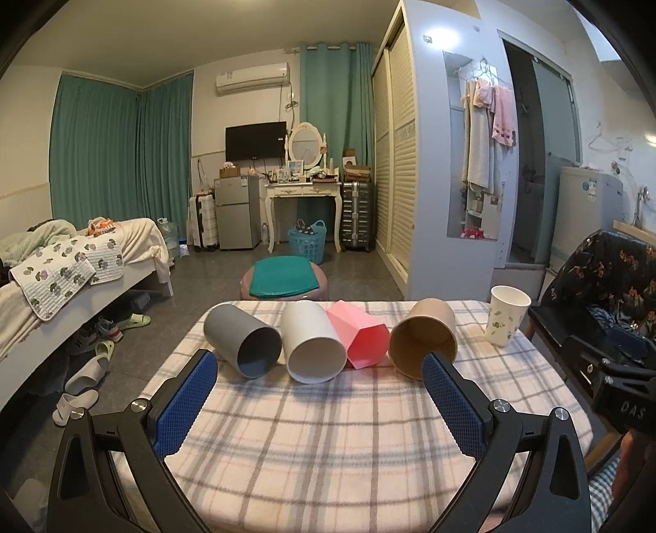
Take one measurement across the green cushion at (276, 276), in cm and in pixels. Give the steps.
True size ~ 18.0 cm
Endpoints: (252, 279), (313, 273)
Size in pixels = sqrt((313 - 252)**2 + (279 - 273)**2) = 61 px
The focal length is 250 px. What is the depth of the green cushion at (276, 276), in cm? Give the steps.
Depth = focal length * true size / size in pixels = 250 * 18.0 / 61 = 73.8 cm
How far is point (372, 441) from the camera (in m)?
0.21
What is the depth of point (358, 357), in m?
0.30
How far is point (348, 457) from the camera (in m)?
0.19
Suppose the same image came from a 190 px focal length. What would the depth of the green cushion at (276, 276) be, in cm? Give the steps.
Depth = focal length * true size / size in pixels = 190 * 18.0 / 61 = 56.1 cm
